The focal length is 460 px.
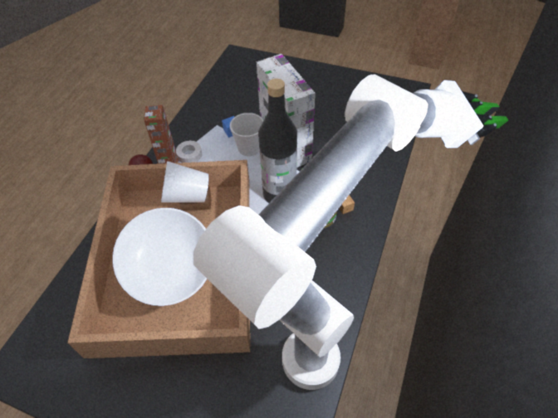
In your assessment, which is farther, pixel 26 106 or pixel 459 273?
pixel 26 106

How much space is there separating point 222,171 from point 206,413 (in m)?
0.491

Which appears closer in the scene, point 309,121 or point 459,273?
point 309,121

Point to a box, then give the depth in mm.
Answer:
(160, 134), 974 mm

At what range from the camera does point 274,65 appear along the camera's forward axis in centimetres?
99.5

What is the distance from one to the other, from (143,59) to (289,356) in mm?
2419

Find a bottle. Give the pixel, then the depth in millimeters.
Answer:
(276, 143), 871 millimeters

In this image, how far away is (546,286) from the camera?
53.7cm

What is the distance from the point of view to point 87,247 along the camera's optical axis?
0.966 metres

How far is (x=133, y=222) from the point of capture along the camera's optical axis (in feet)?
2.778

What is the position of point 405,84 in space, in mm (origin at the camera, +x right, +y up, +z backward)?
(343, 339, -1266)

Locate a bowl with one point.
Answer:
(159, 256)

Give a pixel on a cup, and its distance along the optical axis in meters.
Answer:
[246,128], 1.122 meters

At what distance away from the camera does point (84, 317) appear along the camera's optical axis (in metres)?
0.800

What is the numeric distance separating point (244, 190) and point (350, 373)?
94.2 cm

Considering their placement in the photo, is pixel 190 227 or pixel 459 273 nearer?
pixel 190 227

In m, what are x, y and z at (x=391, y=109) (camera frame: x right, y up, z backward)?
(0.144, 0.129, -0.598)

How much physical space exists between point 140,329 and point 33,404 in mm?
209

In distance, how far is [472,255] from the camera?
1.012 m

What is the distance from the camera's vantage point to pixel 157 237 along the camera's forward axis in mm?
885

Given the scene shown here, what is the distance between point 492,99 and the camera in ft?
8.013
